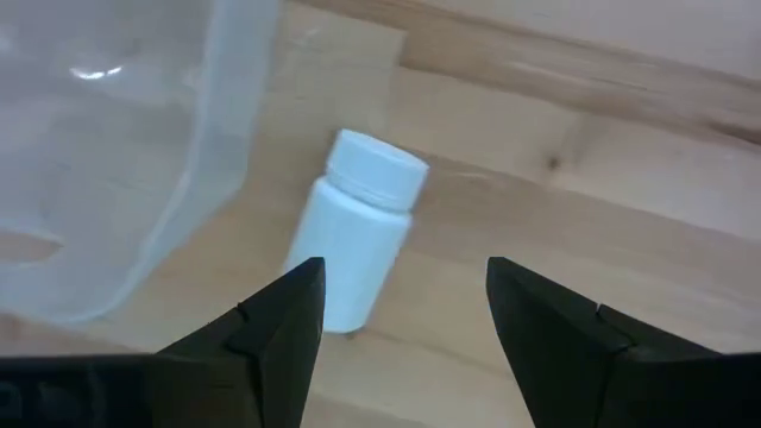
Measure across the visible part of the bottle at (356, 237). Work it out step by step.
Physical span ≈ 3.7 cm
Endpoints: (303, 213), (397, 255)
Span in the image = √((397 − 303)² + (255 − 213)²) = 103 px
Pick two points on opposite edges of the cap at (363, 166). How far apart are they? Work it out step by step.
Physical span ≈ 3.4 cm
Endpoints: (331, 153), (420, 190)
Span in the image = √((420 − 331)² + (190 − 153)²) = 96 px
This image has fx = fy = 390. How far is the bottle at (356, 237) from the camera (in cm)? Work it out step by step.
Distance from the camera = focal length × physical span ÷ span in the image = 390 × 3.7 ÷ 103 = 14.0 cm
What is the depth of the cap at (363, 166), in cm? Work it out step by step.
Distance from the camera = focal length × physical span ÷ span in the image = 390 × 3.4 ÷ 96 = 13.8 cm
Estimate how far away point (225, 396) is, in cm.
4.8
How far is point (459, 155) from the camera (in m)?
0.163
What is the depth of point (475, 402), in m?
0.194
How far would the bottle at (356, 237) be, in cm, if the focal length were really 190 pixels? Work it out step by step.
Distance from the camera = focal length × physical span ÷ span in the image = 190 × 3.7 ÷ 103 = 6.8 cm
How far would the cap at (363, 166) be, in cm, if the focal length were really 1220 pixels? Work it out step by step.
Distance from the camera = focal length × physical span ÷ span in the image = 1220 × 3.4 ÷ 96 = 43.2 cm
